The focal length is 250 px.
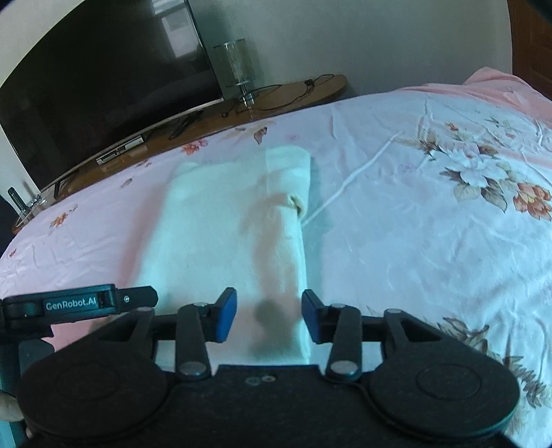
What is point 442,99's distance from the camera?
409 mm

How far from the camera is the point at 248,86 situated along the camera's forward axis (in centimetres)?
98.6

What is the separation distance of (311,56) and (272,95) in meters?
0.29

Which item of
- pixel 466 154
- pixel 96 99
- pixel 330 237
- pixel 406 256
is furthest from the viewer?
pixel 96 99

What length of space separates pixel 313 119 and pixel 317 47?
2.567ft

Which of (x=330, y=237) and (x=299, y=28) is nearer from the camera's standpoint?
(x=330, y=237)

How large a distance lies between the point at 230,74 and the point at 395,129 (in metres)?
0.82

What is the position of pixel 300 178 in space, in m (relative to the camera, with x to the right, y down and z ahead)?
(0.033, -0.058, 0.263)

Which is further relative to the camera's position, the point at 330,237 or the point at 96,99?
the point at 96,99

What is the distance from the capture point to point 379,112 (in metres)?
0.41

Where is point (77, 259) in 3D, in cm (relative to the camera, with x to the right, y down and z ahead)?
(-31.8, 4.2, 33.7)

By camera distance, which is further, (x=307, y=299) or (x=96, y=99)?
(x=96, y=99)

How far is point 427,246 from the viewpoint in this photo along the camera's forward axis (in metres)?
0.20

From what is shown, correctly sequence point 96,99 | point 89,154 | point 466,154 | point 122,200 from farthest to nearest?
point 89,154
point 96,99
point 122,200
point 466,154

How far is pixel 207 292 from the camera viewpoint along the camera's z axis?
20.7 centimetres

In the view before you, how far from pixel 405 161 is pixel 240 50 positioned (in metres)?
0.90

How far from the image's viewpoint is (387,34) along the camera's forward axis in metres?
0.83

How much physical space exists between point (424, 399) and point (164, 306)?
7.74 inches

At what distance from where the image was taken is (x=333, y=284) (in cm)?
20.2

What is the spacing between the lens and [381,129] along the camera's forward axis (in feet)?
1.20

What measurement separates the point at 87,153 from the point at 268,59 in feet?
3.09

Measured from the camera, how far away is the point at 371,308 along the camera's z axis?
6.98 inches

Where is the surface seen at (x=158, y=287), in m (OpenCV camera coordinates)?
(-0.101, 0.049, 0.217)
